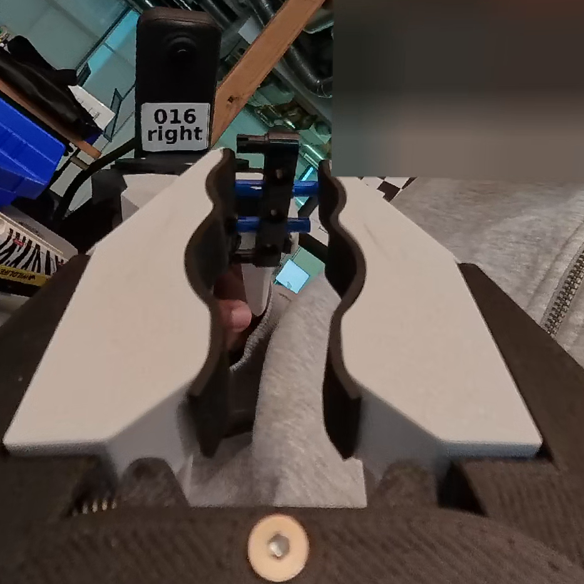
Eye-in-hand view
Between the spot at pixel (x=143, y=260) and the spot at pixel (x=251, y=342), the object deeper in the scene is the spot at pixel (x=251, y=342).
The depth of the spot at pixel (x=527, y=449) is 6.8 cm.
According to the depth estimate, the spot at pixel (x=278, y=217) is 14.0 cm from the camera.
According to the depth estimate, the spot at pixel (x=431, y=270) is 9.2 cm from the camera.
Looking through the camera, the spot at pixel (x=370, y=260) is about 9.5 cm away.
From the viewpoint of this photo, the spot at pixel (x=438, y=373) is 7.6 cm away.
